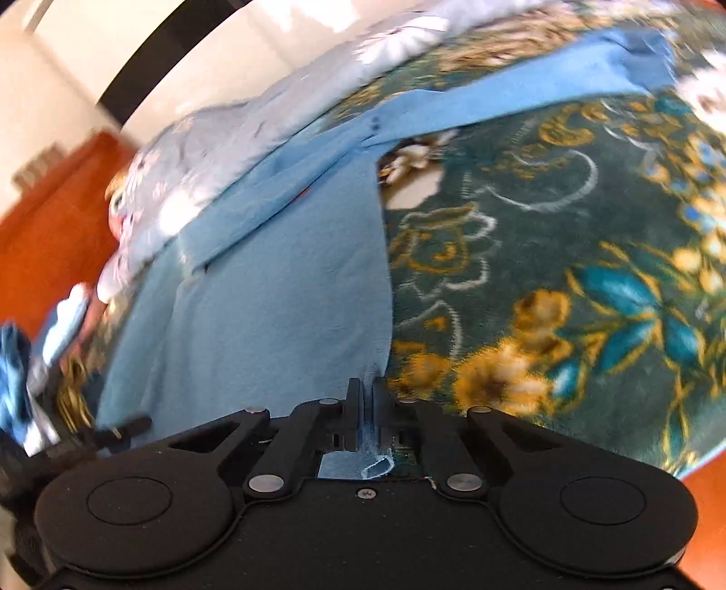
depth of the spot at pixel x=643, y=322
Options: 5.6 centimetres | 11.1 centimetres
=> 11.1 centimetres
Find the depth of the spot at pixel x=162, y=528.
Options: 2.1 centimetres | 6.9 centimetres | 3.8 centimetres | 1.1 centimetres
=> 3.8 centimetres
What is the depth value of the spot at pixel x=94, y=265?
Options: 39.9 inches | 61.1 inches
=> 39.9 inches
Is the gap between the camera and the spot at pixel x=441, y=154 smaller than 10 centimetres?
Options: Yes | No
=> No
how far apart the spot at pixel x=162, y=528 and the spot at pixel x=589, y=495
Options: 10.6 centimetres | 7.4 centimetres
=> 7.4 centimetres
